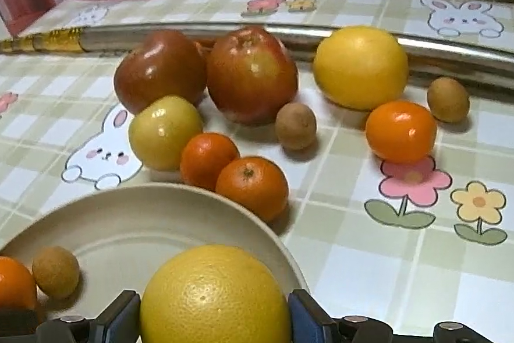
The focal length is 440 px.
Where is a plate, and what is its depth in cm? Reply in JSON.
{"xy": [142, 224], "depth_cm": 23.4}
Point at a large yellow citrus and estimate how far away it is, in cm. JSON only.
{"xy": [216, 326], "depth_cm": 11.6}
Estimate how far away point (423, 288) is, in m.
0.179
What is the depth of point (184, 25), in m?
0.364
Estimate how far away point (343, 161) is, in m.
0.245
